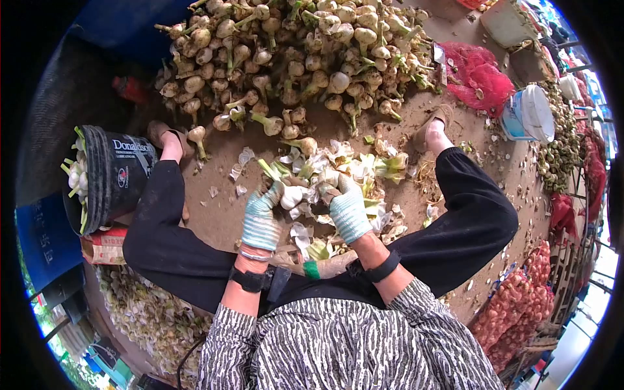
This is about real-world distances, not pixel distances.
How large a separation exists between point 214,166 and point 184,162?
123mm

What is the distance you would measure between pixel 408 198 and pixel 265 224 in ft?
1.649

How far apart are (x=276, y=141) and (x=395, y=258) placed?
1.496 ft

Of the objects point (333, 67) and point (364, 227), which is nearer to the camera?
point (364, 227)

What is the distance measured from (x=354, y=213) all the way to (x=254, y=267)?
182 millimetres

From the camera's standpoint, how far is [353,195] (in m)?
0.313

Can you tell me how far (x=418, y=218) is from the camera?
25.24 inches

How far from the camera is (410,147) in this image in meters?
0.596

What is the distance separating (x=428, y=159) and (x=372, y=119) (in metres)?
0.239

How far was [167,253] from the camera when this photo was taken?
10.98 inches

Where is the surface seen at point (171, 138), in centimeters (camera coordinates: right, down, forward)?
(-44.7, -19.6, 46.4)

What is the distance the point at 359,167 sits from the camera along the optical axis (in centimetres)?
56.7

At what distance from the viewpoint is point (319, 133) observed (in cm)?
58.0

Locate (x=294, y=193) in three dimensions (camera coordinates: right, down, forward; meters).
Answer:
(-0.039, -0.016, 0.320)

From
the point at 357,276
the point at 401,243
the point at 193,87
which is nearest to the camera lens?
the point at 357,276

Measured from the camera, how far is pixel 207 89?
47.2 cm

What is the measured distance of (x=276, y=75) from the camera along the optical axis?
1.581 ft

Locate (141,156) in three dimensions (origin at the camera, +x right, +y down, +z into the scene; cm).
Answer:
(-54.6, -14.4, 42.0)

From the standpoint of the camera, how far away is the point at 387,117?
22.67 inches

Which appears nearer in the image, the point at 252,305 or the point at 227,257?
the point at 252,305

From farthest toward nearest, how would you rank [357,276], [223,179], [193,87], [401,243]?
[223,179] → [193,87] → [401,243] → [357,276]

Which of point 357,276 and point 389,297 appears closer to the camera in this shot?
point 389,297

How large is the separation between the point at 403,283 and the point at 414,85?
2.073ft
